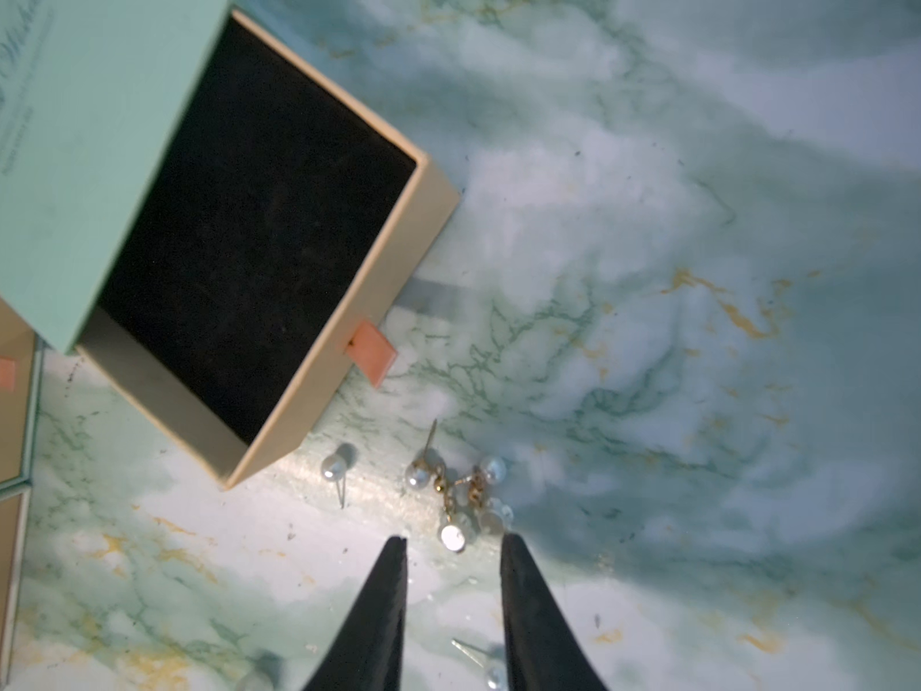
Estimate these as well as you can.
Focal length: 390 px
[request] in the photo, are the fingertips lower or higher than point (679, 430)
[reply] lower
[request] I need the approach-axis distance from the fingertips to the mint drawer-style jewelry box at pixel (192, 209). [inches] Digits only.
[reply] 1.4
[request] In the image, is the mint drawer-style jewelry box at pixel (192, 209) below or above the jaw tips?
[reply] above
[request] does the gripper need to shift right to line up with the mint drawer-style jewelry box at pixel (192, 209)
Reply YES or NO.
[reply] NO
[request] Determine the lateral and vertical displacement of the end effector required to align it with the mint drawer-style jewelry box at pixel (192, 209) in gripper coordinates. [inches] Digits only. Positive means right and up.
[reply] (-2.5, 2.8)
